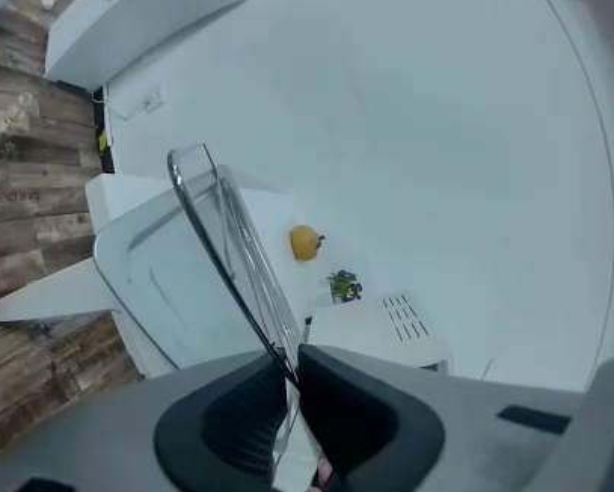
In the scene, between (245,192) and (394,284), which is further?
(394,284)

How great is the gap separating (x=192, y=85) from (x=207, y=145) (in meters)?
0.245

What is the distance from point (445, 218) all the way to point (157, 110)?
106.8 centimetres

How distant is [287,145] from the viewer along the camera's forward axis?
65.6 centimetres

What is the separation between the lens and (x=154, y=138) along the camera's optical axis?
0.689 m

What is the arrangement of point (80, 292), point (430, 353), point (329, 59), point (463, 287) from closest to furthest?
1. point (80, 292)
2. point (430, 353)
3. point (329, 59)
4. point (463, 287)

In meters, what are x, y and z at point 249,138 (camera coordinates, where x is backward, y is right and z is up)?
(-0.661, -0.179, 0.342)

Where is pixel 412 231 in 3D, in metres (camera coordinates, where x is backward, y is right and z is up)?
(-0.670, 0.324, 0.042)

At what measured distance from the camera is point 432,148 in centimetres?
61.5

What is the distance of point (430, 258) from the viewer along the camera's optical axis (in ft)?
2.230

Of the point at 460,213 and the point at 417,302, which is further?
the point at 460,213

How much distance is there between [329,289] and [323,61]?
27.88 inches

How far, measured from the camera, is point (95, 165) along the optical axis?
0.705 metres

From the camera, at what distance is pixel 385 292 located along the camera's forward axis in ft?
2.346

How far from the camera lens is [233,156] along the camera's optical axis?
0.677m

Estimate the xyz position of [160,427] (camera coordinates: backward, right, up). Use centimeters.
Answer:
(-4.5, -3.8, -5.0)

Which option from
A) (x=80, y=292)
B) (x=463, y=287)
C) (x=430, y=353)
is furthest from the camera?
(x=463, y=287)

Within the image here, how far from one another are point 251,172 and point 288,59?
15.49 inches

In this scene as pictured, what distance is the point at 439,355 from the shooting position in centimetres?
30.7

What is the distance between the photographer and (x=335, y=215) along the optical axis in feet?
2.243

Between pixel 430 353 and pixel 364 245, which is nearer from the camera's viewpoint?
pixel 430 353

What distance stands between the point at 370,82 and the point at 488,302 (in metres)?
0.830

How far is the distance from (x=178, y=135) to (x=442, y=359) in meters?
0.944
